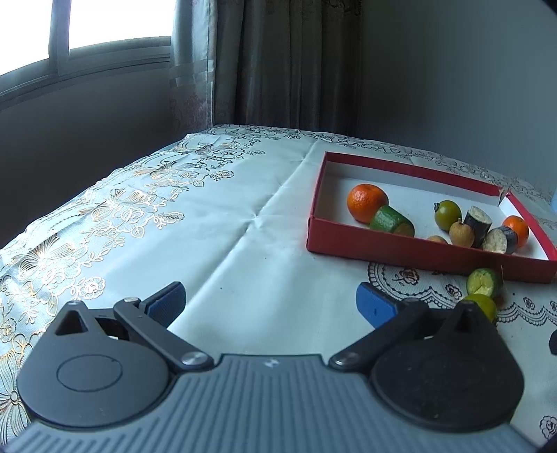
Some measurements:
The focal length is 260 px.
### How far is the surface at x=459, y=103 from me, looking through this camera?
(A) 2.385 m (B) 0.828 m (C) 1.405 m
B

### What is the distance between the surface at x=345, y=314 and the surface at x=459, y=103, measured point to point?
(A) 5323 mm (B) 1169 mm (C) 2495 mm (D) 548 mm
B

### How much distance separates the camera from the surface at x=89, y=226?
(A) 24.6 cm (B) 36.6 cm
A

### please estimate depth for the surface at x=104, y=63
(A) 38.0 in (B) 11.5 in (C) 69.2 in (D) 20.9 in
D

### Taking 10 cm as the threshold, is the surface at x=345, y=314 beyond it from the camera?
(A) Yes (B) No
A

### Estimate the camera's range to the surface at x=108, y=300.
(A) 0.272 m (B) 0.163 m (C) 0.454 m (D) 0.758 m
B

